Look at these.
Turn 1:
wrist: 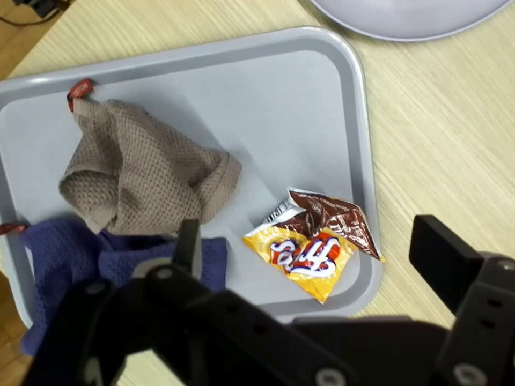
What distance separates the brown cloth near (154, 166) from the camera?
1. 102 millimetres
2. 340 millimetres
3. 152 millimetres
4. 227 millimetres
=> 2.
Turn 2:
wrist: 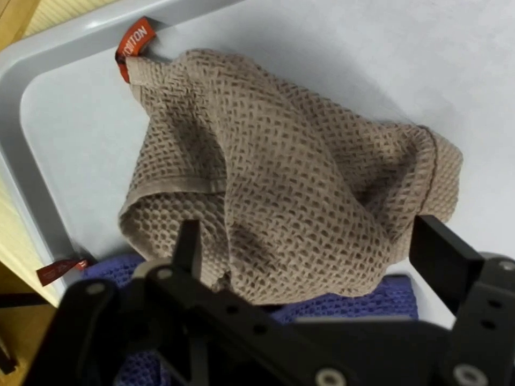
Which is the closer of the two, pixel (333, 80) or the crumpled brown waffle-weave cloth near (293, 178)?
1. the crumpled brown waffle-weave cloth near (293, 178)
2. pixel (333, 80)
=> 1.
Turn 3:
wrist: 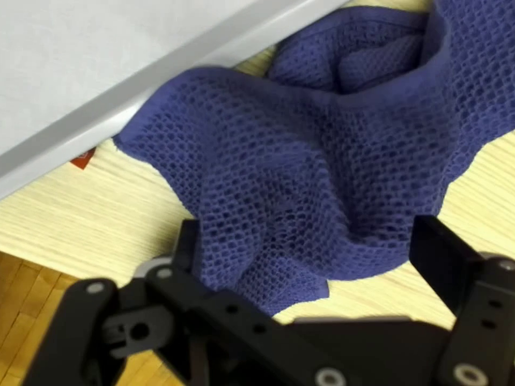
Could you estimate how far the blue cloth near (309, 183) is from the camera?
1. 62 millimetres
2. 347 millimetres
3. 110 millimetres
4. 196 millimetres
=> 4.
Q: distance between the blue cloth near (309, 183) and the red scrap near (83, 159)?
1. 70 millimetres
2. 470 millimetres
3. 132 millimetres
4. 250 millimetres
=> 3.
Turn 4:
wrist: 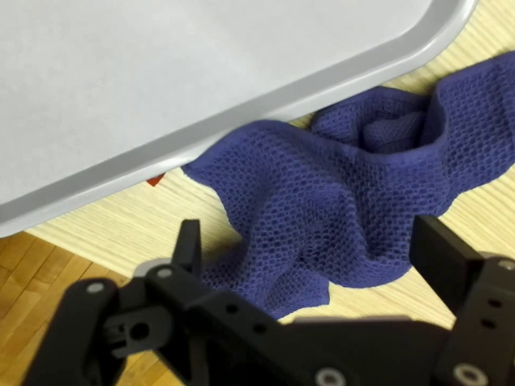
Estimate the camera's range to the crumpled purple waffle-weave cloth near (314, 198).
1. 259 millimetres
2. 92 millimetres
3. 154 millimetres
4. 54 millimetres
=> 1.
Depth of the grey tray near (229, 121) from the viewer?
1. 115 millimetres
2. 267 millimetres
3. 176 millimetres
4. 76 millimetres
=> 2.
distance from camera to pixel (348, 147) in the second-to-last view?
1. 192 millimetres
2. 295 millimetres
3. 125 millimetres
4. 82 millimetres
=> 1.
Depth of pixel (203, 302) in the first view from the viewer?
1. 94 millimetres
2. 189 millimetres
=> 1.
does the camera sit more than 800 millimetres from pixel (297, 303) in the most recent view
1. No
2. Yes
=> 1.
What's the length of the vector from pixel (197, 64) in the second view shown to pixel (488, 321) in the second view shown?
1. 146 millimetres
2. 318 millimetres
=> 1.
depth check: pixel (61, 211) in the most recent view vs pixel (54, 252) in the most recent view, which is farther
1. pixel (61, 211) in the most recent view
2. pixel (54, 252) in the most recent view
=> 2.
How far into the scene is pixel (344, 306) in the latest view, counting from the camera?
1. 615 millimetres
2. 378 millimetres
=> 2.
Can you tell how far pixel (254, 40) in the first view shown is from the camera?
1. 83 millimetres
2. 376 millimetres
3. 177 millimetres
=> 2.
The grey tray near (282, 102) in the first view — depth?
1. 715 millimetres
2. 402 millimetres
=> 2.
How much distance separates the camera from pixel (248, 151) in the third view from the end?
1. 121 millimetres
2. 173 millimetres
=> 2.
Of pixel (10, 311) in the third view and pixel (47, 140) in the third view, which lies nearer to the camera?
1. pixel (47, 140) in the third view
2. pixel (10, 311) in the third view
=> 1.
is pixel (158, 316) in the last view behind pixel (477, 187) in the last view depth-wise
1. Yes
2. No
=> 2.
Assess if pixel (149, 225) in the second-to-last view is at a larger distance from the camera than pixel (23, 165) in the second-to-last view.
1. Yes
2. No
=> 1.
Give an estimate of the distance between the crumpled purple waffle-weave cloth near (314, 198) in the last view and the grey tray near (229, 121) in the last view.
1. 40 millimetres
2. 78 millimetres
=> 2.
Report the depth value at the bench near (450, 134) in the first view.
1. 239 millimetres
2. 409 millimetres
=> 2.
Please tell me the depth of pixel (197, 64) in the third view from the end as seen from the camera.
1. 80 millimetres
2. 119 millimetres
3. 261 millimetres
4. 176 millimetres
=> 4.
